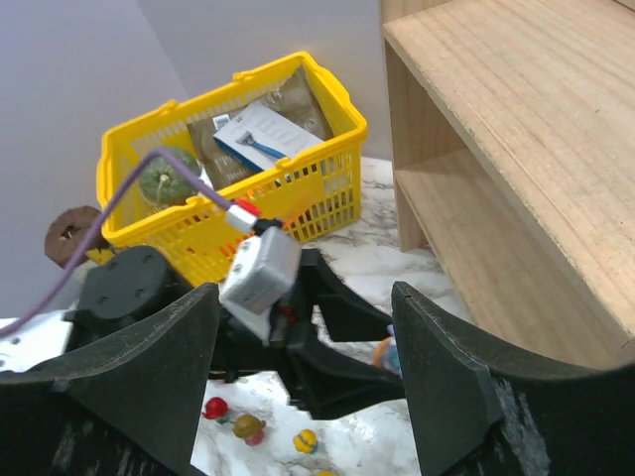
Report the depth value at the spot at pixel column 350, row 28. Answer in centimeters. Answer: It's 71.8cm away.
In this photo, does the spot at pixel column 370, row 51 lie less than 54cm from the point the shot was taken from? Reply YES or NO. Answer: NO
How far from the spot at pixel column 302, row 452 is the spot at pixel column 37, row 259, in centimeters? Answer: About 65.2cm.
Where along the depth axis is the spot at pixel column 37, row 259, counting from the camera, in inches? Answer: I'd estimate 31.0in.
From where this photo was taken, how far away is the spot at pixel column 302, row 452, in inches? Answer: Its depth is about 22.6in.
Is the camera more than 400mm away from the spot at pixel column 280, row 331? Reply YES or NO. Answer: NO
